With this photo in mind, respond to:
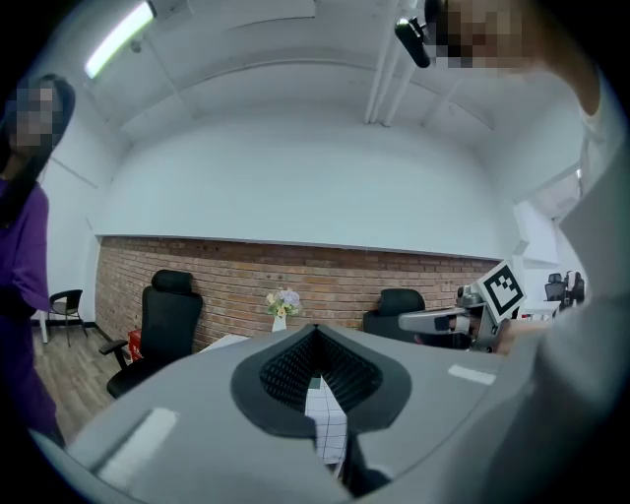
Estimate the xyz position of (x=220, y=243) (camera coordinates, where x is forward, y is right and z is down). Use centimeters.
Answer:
(103.8, -73.6, -6.5)

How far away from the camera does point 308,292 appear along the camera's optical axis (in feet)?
3.254

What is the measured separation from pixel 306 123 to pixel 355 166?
2.325 ft

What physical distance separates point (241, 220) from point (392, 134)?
5.554ft

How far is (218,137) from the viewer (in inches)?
44.28

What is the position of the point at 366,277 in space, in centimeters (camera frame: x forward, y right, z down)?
(103.0, 37.2, 18.1)

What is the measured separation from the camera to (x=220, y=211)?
950 millimetres

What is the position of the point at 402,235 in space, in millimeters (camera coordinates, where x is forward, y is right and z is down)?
(970, 621, -116)

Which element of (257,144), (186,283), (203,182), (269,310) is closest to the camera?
(269,310)

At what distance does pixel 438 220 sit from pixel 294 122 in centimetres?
160.1

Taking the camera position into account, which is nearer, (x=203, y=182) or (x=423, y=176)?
(x=203, y=182)

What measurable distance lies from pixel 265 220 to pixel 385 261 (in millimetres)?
912

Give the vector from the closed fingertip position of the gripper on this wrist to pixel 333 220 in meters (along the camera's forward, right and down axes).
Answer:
(0.857, 0.112, -0.266)

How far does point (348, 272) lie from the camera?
103.3cm

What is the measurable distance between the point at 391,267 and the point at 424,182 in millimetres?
860

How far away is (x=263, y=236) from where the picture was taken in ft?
3.022

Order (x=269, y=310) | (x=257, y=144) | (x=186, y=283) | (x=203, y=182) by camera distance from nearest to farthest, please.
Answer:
(x=269, y=310) → (x=186, y=283) → (x=203, y=182) → (x=257, y=144)

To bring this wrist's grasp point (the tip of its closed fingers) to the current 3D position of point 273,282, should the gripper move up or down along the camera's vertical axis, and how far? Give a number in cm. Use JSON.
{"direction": "down", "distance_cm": 15.5}

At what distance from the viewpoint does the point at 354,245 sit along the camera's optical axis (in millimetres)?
937

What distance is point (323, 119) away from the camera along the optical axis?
3.963 ft

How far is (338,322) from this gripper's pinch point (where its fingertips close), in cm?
96.1

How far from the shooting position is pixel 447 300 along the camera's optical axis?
1010mm

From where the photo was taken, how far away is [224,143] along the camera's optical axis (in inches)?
43.46

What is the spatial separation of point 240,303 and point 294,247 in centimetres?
55.9

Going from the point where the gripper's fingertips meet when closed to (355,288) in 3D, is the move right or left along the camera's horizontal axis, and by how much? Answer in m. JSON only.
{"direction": "right", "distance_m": 0.279}

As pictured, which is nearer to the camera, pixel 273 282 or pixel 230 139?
pixel 273 282

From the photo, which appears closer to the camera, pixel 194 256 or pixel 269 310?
pixel 269 310
